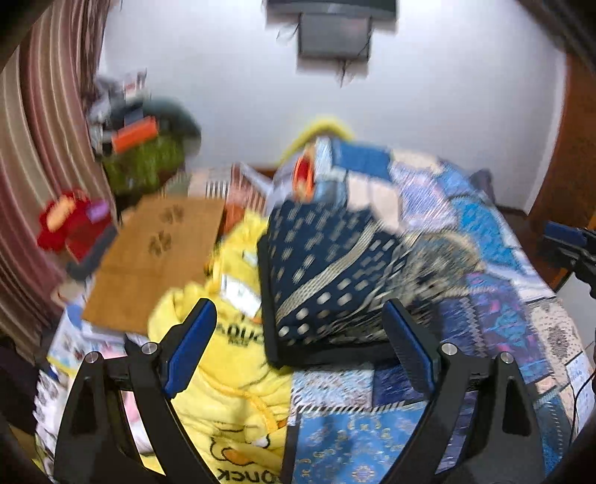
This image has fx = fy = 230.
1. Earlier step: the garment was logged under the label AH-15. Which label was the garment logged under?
The garment was logged under the label AH-15.
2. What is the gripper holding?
Nothing visible
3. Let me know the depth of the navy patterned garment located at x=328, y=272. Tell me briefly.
Roughly 0.226 m.
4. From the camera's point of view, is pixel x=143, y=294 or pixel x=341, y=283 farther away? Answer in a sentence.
The more distant is pixel x=143, y=294.
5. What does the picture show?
Robot grippers reach over a bed with a blue patchwork cover, where a yellow garment, a dark patterned folded cloth and a piece of cardboard are lying.
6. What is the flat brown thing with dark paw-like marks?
A piece of cardboard
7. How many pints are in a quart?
Two pints
